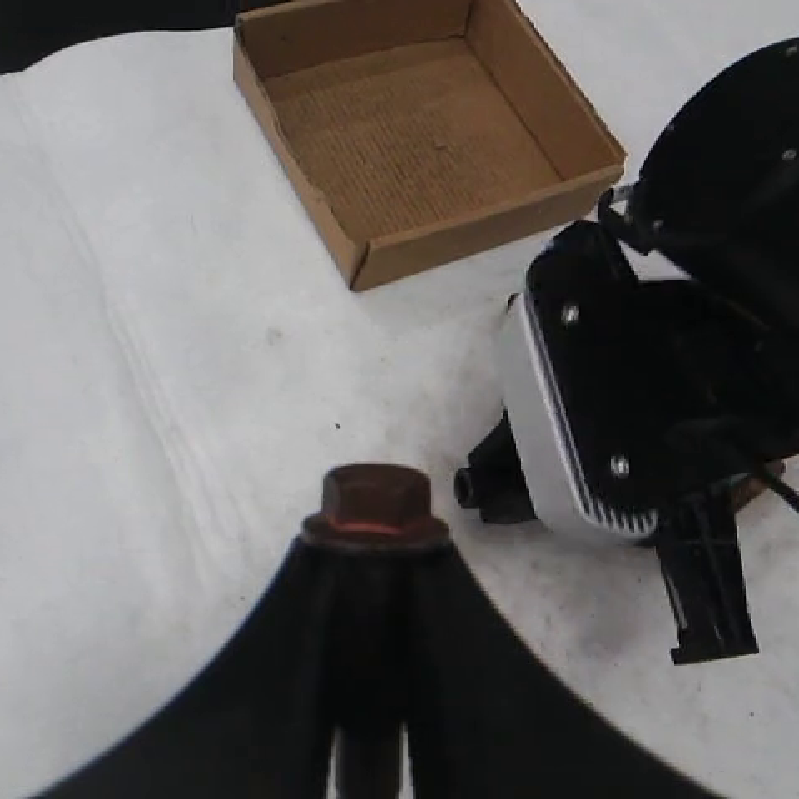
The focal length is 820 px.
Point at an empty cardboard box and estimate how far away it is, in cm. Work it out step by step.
Location: (421, 125)
Edges: (280, 161), (562, 65)
Size in the image = sqrt((562 - 280)^2 + (161 - 65)^2) = 298 px
True size ≈ 16.6 cm
Depth = focal length * true size / size in the image = 820 * 16.6 / 298 = 45.7 cm
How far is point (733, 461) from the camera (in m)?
0.214
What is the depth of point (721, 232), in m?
0.189
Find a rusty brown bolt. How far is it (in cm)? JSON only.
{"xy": [363, 505], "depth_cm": 10.8}
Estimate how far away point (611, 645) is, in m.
0.344
